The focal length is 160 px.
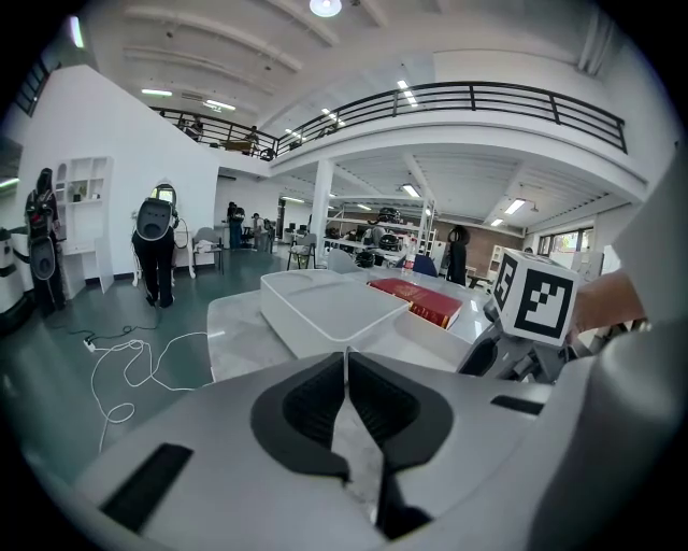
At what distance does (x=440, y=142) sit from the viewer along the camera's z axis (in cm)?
162.1

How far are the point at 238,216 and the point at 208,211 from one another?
2076mm

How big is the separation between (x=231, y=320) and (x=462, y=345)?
0.440m

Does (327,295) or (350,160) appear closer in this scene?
(327,295)

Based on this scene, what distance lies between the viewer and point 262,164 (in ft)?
12.168

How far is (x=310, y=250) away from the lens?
2.910m

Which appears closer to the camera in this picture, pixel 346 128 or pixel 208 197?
pixel 208 197

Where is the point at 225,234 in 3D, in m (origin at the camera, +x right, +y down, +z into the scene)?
(-3.383, -1.168, 3.955)

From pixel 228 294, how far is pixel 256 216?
11.521 ft

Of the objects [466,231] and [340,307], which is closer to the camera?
[340,307]

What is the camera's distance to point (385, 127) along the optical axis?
192.5cm

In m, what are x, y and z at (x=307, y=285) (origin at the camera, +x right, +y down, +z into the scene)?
(-0.072, 0.021, 0.316)

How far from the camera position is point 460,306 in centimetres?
40.6

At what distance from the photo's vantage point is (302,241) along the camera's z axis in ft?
9.989

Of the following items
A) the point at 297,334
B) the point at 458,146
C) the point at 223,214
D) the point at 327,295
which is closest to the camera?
the point at 297,334

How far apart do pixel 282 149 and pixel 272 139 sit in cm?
46.1

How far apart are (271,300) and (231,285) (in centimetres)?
233.9

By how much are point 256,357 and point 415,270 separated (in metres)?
1.523

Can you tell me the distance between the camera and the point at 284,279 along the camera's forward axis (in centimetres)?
32.9

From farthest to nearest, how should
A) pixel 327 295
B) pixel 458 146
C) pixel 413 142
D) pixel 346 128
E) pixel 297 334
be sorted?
pixel 346 128, pixel 413 142, pixel 458 146, pixel 327 295, pixel 297 334

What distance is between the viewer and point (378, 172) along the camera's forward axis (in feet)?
11.835

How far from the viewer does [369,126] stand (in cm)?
206.9

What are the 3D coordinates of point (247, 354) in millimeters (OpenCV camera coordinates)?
(-152, 126, 220)
